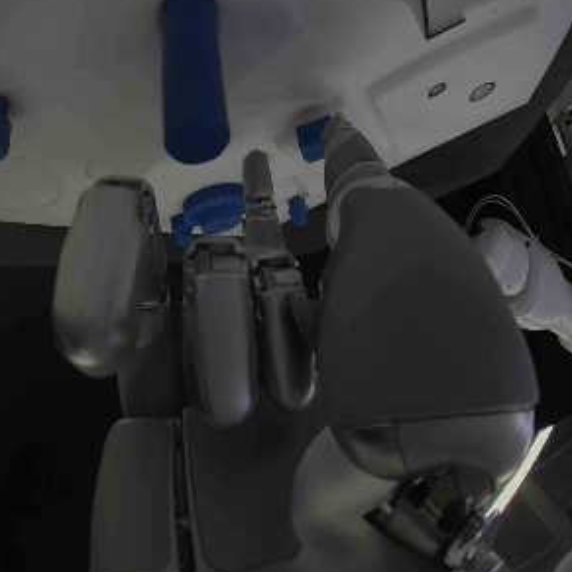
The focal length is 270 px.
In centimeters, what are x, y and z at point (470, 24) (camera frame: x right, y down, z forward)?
(9.7, -10.8, 8.7)

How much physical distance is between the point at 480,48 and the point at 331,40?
91 mm

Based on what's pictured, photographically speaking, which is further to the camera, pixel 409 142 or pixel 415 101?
pixel 409 142

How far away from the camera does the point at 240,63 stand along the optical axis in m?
0.081

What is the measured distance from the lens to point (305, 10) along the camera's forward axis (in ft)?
0.254

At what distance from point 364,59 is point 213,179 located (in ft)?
0.423

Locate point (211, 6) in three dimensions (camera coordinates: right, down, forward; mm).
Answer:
(-23, -59, 53)

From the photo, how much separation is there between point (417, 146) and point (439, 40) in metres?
0.130

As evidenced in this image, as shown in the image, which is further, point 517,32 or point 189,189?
point 189,189

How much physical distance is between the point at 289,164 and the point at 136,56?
0.498 ft

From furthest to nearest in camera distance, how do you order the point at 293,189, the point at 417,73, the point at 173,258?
the point at 173,258, the point at 293,189, the point at 417,73

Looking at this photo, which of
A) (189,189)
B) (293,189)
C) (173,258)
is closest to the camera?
(189,189)

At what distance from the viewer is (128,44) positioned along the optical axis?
0.190 feet

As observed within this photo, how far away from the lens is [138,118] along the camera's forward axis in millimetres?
89

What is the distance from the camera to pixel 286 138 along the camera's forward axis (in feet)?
0.512

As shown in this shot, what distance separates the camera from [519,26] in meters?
0.077

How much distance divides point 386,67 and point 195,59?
0.115 metres

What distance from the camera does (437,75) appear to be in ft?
0.381

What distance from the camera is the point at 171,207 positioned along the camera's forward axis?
0.703 ft

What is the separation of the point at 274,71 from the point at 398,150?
169 millimetres

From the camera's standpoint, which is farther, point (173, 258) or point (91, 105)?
point (173, 258)

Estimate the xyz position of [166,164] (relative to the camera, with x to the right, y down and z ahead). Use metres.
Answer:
(-0.078, -0.059, 0.151)

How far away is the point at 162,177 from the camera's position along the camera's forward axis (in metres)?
0.165
